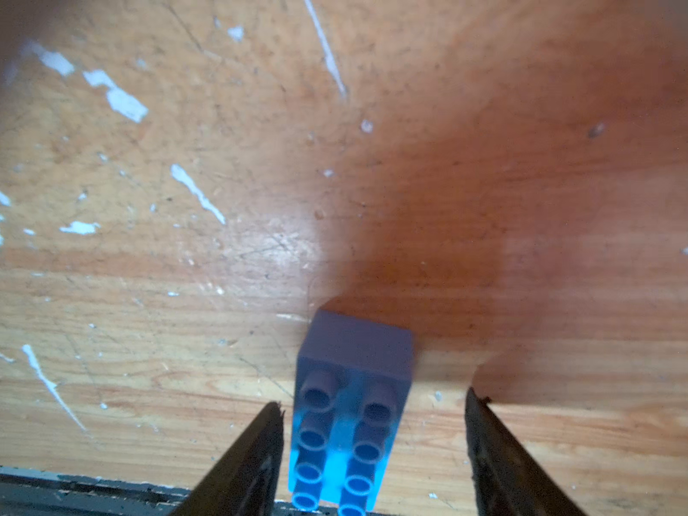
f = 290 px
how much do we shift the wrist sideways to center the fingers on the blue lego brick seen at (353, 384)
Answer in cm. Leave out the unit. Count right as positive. -0.7
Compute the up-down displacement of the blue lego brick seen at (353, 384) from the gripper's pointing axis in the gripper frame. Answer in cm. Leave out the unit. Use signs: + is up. +2.3
